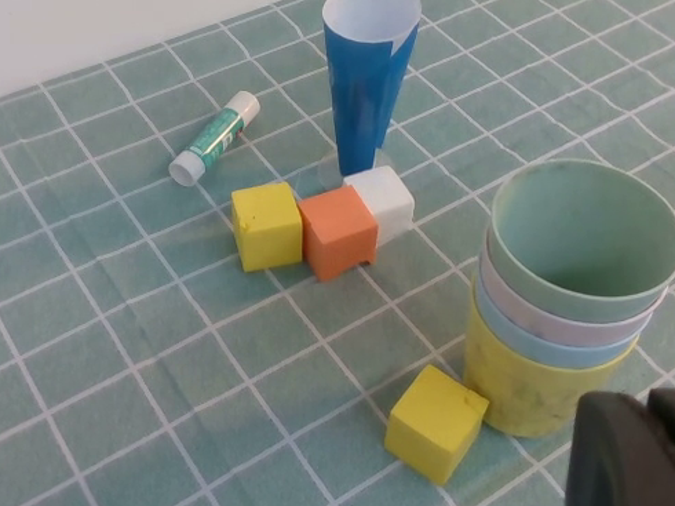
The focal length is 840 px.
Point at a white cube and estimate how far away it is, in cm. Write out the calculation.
Pixel: (387, 197)
Opposite edges: (368, 171), (402, 232)
Span in pixels = √((402 − 368)² + (232 − 171)²) = 70 px
Actual span ≈ 4.3 cm
Distance from the camera = focal length × actual span / span in pixels = 840 × 4.3 / 70 = 51.6 cm
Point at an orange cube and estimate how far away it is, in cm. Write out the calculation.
Pixel: (340, 230)
Opposite edges: (325, 194), (350, 268)
Span in pixels = √((350 − 325)² + (268 − 194)²) = 78 px
Actual span ≈ 4.6 cm
Distance from the camera = focal length × actual span / span in pixels = 840 × 4.6 / 78 = 49.5 cm
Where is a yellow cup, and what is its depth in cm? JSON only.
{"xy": [533, 397], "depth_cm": 38.1}
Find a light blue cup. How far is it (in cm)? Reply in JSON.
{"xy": [543, 352], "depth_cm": 35.1}
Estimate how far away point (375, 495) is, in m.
0.405
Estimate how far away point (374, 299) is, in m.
0.480
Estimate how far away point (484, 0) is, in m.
0.691
